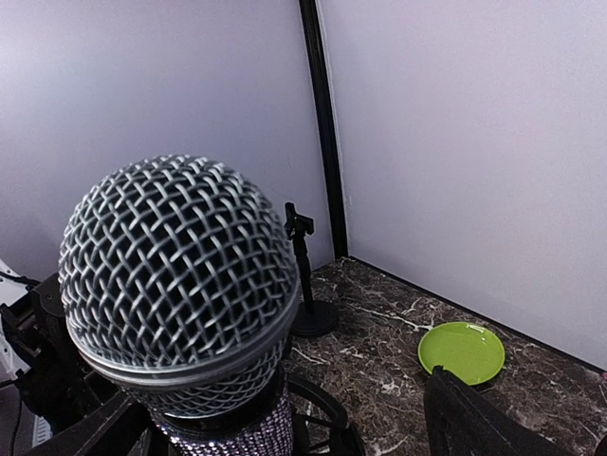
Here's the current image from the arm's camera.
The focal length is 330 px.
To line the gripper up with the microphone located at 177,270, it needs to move 2 cm left.
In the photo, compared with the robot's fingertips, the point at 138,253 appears higher.
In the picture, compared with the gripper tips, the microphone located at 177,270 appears higher.
